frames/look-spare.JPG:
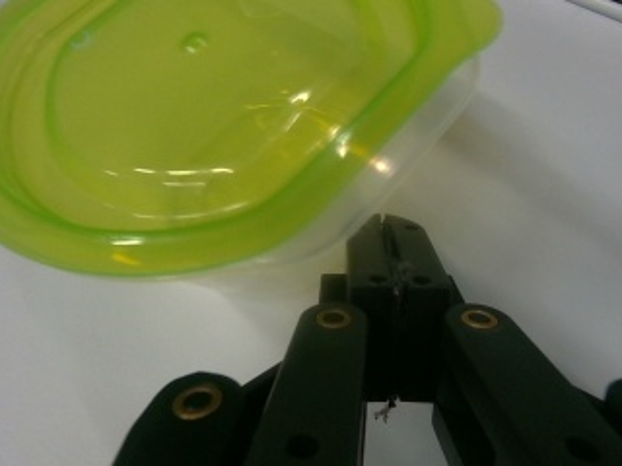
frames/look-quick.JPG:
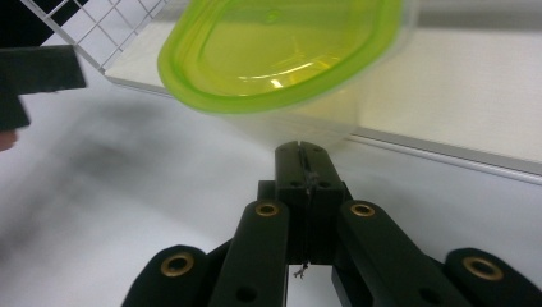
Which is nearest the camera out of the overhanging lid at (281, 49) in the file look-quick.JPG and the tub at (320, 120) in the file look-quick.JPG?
The tub.
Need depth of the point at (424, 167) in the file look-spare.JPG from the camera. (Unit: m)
0.132 meters.
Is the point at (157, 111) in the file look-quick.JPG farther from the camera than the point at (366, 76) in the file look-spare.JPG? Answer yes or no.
Yes.
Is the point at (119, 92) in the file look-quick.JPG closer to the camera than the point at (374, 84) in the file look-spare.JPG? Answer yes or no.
No.
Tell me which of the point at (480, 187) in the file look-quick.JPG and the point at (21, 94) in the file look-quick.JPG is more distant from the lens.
The point at (21, 94) in the file look-quick.JPG.
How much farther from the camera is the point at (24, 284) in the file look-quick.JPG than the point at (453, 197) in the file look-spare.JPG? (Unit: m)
0.050 meters.
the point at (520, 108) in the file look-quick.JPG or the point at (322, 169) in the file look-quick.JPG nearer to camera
The point at (322, 169) in the file look-quick.JPG.
